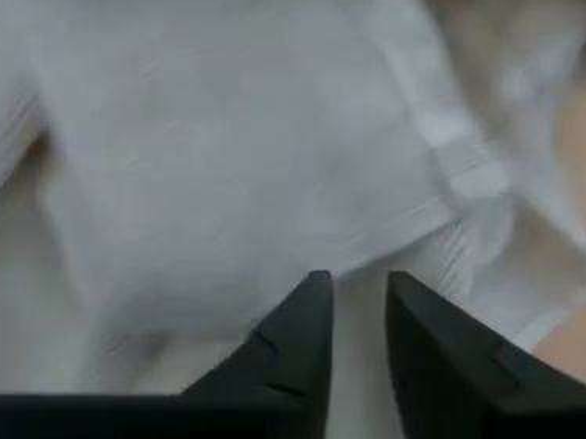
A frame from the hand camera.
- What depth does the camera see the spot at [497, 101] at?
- 14 cm
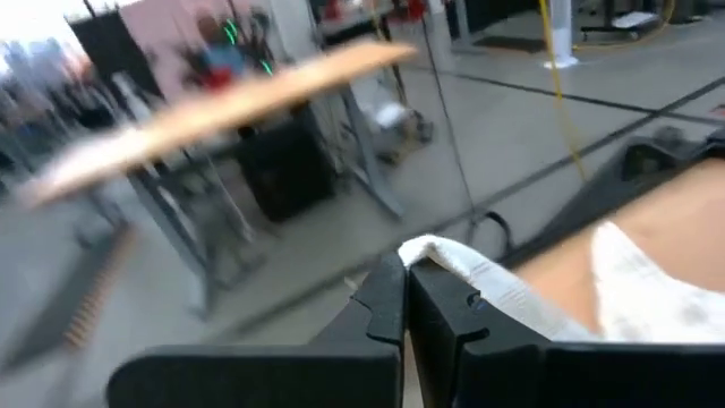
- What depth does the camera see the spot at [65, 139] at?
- 261 cm
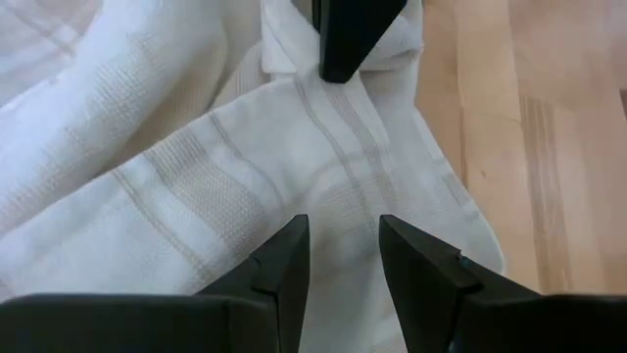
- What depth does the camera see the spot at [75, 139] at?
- 11 cm
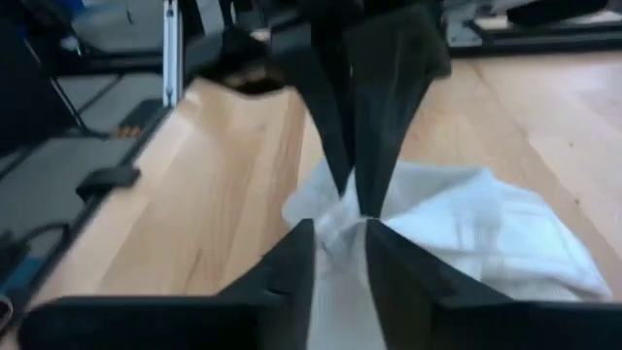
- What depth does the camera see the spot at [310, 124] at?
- 37 cm
